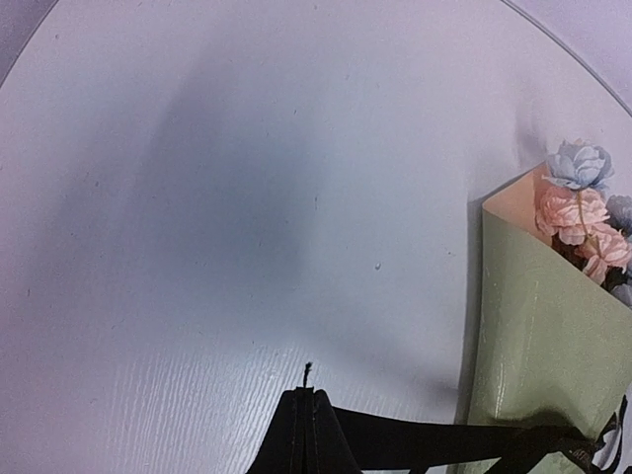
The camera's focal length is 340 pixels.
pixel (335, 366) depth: 21.3 centimeters
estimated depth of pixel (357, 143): 23.6 centimeters
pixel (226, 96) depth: 22.1 centimeters
